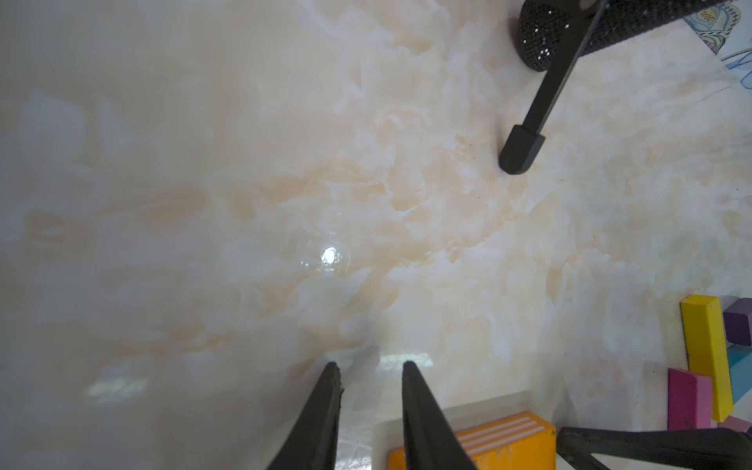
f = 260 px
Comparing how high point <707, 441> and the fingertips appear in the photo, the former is lower.
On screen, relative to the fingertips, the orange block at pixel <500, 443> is lower.
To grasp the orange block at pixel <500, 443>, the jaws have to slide right.
